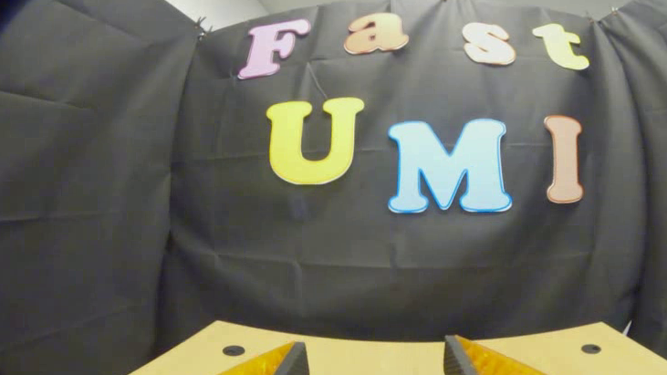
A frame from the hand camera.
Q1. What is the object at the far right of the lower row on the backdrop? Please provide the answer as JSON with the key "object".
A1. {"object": "letter I"}

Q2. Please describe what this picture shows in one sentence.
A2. The picture shows a gripper with two fingers in front of a pale wood-coloured surface, with a black cloth backdrop behind it bearing colourful letters that spell "Fast UMI".

Q3. The spot at (246, 247) or the wooden table near (376, 372), farther from camera?
A3. The spot at (246, 247)

Q4. Now find how far the wooden table near (376, 372) is from the spot at (152, 136).
A4. 155.4 cm

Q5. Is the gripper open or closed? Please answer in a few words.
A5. The gripper is open.

Q6. Could you estimate how far the spot at (420, 223) is from the camera?
A6. 96.4 cm

